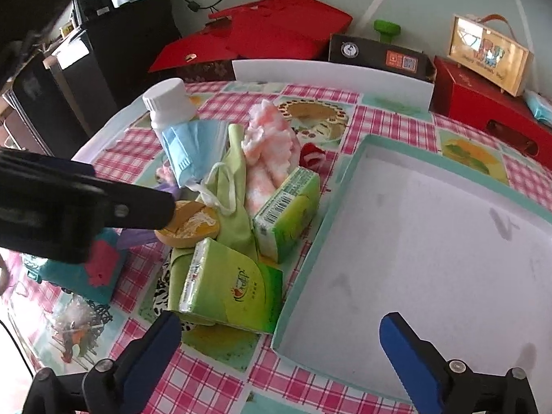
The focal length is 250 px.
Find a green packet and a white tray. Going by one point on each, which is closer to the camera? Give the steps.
Green packet: pixel (227, 289), depth ≈ 14.4 cm
White tray: pixel (420, 235), depth ≈ 19.7 cm
Comparison: 14.4 < 19.7
Closer: green packet
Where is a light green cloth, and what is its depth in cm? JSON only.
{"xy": [236, 235], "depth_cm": 19.0}
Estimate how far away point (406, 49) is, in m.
0.297
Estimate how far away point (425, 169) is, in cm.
22.9
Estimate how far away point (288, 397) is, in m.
0.147
